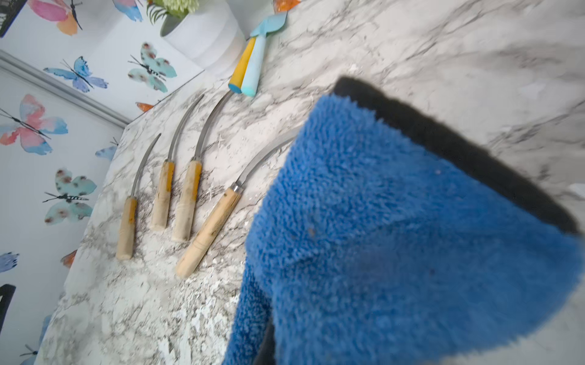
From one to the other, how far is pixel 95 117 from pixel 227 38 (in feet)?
1.96

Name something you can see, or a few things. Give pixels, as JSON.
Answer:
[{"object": "blue rag", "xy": [379, 237]}]

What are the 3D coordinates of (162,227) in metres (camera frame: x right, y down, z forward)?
(-0.224, 0.073, 0.349)

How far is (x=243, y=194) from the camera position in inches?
11.25

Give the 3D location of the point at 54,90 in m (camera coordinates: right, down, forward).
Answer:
(-0.675, -0.239, 0.576)

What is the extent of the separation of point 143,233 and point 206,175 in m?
0.18

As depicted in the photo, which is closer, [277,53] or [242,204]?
[242,204]

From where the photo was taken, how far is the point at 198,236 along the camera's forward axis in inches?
10.65

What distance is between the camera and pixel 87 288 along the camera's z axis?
0.44 metres

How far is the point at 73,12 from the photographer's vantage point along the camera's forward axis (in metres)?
0.44

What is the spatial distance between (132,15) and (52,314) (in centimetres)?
70.2

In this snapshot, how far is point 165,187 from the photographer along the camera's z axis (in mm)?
376

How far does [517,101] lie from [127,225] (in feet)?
1.90

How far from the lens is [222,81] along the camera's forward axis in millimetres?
436

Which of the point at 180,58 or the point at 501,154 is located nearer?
the point at 501,154

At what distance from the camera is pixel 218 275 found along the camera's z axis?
0.854ft

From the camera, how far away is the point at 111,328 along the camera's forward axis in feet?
1.12

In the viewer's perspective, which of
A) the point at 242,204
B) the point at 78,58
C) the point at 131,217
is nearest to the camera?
the point at 242,204
